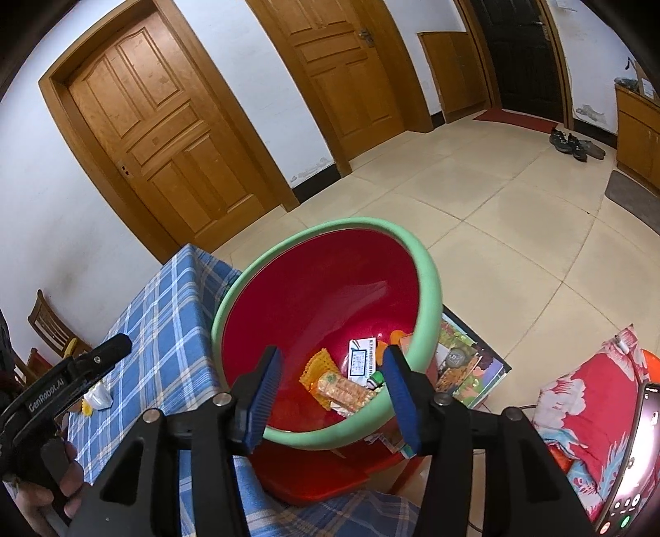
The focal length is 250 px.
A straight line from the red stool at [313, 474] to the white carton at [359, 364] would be 22 cm long.
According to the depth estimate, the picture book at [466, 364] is 36 cm from the camera.
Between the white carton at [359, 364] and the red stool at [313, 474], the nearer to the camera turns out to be the red stool.
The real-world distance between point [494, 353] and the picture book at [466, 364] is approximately 5 cm.
